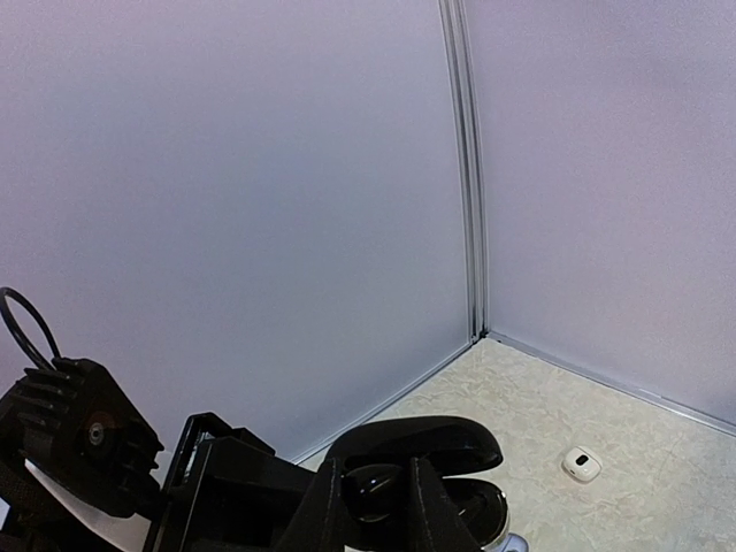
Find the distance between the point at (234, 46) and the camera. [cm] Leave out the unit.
39.4
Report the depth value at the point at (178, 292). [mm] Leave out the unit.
428
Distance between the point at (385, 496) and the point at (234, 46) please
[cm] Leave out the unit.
47.7
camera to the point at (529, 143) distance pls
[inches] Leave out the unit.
23.0
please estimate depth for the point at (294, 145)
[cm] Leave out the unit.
48.1
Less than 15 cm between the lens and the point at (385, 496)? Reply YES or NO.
YES
